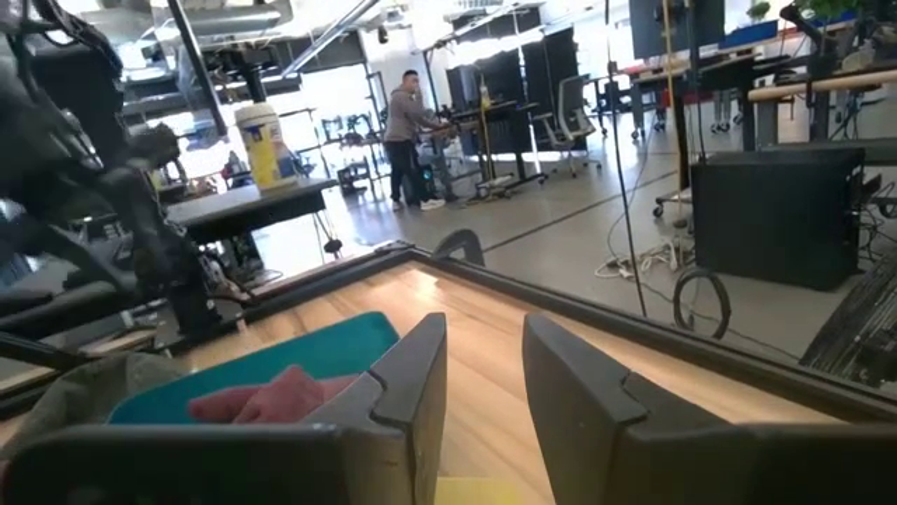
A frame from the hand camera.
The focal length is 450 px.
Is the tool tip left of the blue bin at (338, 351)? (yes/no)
No.
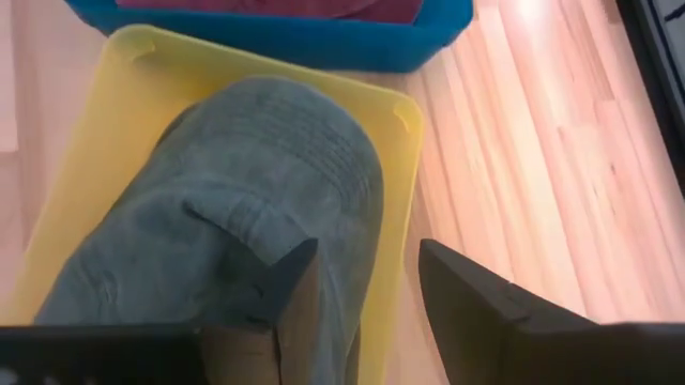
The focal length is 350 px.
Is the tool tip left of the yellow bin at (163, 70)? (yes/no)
No.
